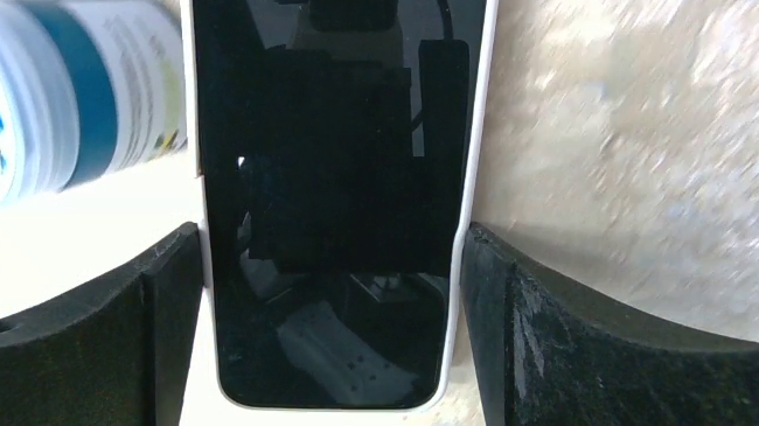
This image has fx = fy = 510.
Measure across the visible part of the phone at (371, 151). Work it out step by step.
Physical span ≈ 7.4 cm
Edge pixels: (192, 151), (478, 151)
Apparent span = 478 - 192 = 286 px
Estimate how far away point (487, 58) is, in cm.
12.3
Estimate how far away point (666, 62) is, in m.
0.116
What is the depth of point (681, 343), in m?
0.062
